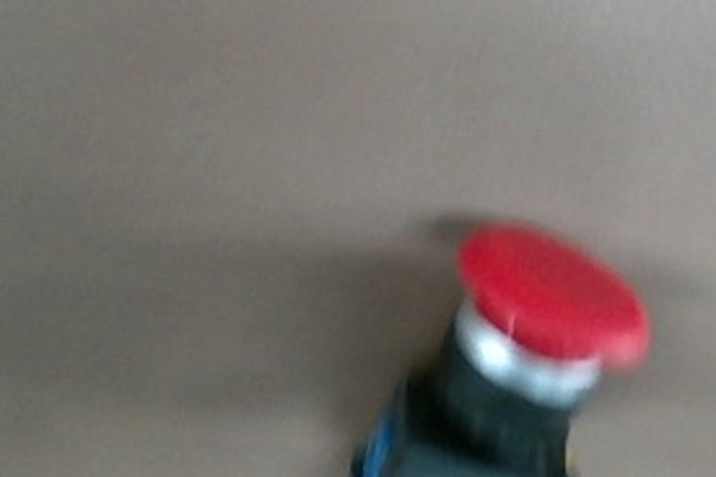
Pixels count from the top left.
### How far from the camera would you say the red-capped button is, in inches? Number only.
7.1

### From the image, estimate how long the red-capped button really is. In inches, please. Number only.
1.5

